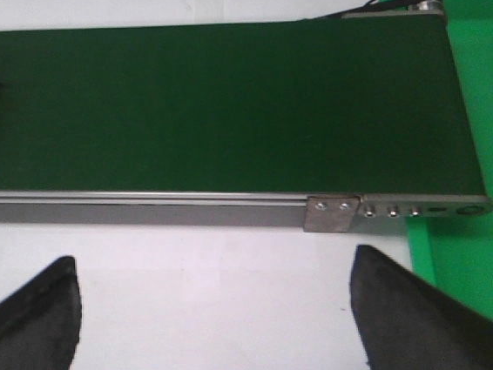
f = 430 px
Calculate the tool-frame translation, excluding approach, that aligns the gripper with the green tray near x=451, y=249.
Go 0.174 meters right and 0.097 meters down.

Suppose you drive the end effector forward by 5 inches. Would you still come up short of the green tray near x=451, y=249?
Yes

